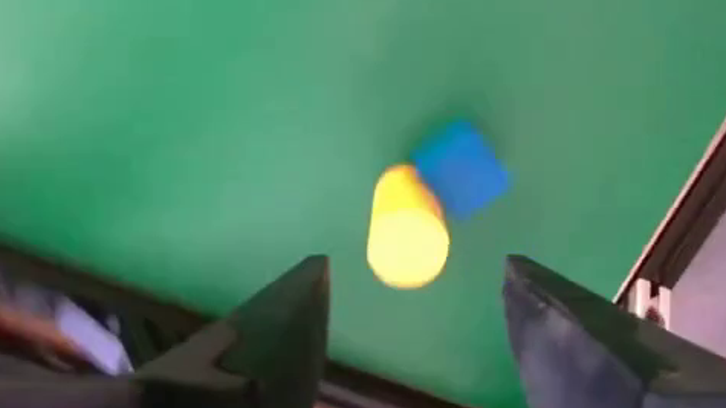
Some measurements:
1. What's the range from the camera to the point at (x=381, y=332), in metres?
0.268
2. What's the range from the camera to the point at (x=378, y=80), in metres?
0.223
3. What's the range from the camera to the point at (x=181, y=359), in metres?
0.063
